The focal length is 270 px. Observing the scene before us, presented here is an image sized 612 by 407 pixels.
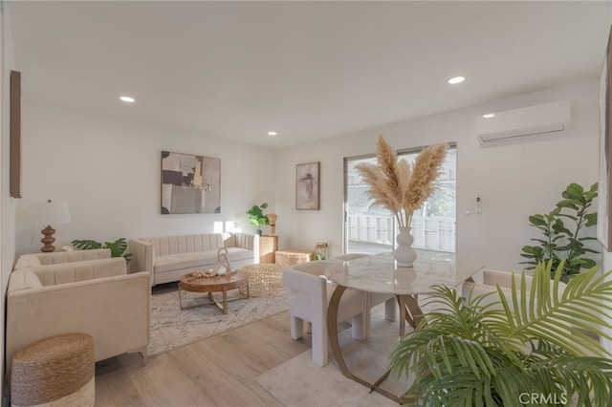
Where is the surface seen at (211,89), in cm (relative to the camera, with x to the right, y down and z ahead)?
(-107, -130, 310)

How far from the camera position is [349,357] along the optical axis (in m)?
2.30

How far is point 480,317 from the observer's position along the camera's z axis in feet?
3.09

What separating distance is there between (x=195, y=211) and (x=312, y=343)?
3.54m

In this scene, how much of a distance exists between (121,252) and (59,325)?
2215 millimetres

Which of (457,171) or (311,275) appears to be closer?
(311,275)

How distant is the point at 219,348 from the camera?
246 cm

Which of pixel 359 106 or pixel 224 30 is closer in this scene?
pixel 224 30

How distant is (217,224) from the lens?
17.6 feet

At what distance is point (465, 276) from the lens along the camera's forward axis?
1957 millimetres

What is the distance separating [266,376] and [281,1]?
2608 millimetres

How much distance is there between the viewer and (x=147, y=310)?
2.17 m

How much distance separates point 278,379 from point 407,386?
0.92 m

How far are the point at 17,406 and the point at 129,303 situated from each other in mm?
726

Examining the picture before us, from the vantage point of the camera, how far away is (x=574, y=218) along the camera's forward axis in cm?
271

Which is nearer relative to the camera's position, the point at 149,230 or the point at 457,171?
the point at 457,171

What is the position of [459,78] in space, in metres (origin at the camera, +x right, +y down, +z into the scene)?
(1.58, -1.29, 2.81)

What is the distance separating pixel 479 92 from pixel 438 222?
1.85 metres

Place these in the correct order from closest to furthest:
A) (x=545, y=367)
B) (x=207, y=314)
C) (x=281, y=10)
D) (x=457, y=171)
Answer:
(x=545, y=367) → (x=281, y=10) → (x=207, y=314) → (x=457, y=171)

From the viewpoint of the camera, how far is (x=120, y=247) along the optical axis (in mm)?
3887

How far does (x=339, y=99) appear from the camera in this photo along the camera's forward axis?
340cm

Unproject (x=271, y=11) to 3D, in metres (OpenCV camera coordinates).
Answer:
(-0.24, -1.29, 1.83)

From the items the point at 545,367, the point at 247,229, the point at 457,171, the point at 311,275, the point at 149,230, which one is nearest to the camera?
the point at 545,367
